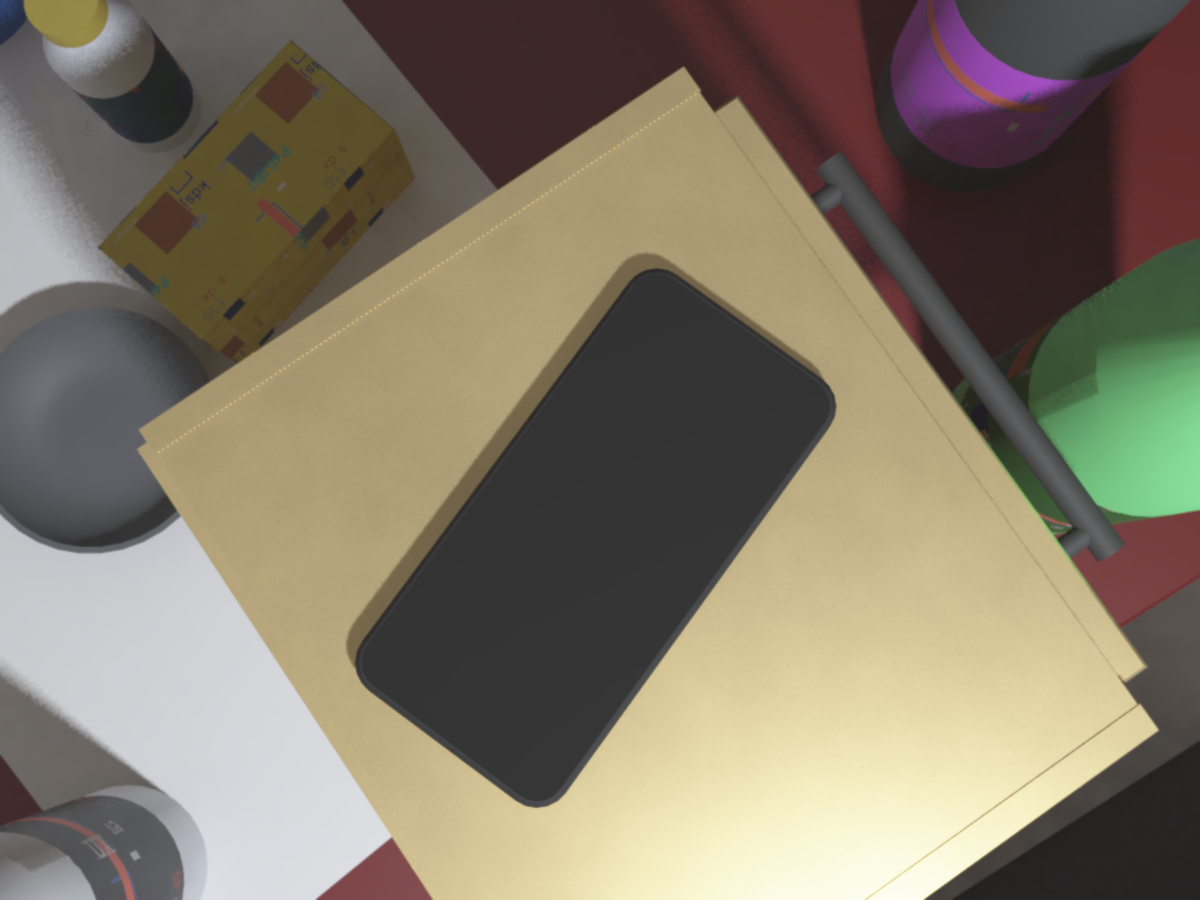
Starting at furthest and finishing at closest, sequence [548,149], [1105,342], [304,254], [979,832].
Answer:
[548,149], [304,254], [1105,342], [979,832]

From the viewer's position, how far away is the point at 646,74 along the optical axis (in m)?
0.740

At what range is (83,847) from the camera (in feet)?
1.870

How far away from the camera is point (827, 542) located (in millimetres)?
427

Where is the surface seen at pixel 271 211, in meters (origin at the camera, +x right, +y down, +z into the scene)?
(-0.144, -0.105, 0.655)

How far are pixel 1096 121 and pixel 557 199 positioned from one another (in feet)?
1.331

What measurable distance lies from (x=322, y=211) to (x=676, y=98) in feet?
0.857

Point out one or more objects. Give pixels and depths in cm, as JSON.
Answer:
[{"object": "box", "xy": [262, 205], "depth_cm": 65.6}, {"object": "bottle", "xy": [119, 69], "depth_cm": 63.9}]

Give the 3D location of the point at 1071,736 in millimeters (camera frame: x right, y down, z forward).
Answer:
(133, 81, 421)

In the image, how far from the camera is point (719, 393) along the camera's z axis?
16.66 inches

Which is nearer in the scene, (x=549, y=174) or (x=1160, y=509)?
(x=549, y=174)

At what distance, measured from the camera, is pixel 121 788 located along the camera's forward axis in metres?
0.689

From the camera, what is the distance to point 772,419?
422mm

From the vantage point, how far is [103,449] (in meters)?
0.715

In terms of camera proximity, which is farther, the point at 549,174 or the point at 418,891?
the point at 418,891

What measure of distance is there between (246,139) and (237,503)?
0.281 m

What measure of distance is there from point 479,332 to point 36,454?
0.366 m

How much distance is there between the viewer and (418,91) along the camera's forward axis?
29.10 inches
